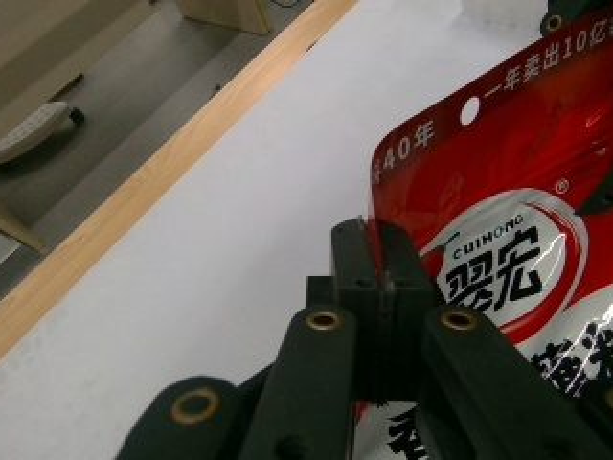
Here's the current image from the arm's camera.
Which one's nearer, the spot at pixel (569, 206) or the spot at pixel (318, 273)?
Pretty sure it's the spot at pixel (569, 206).
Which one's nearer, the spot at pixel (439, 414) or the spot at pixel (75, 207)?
Pretty sure it's the spot at pixel (439, 414).
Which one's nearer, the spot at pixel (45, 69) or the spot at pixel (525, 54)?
Pretty sure it's the spot at pixel (525, 54).
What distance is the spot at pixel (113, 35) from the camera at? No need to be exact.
About 128 cm from the camera.
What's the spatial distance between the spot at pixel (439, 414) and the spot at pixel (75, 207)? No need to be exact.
158 cm or so.
